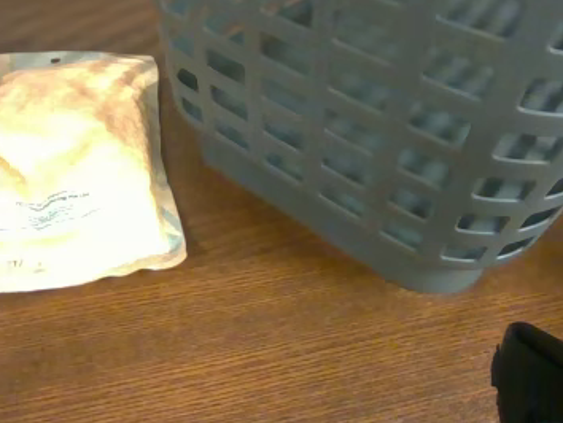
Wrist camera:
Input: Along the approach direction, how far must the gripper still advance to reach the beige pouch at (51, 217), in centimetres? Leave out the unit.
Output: 17.8
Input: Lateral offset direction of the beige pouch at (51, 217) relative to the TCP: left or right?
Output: left
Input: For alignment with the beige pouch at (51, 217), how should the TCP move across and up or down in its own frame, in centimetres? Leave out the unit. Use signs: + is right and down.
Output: (-10.9, 7.7)
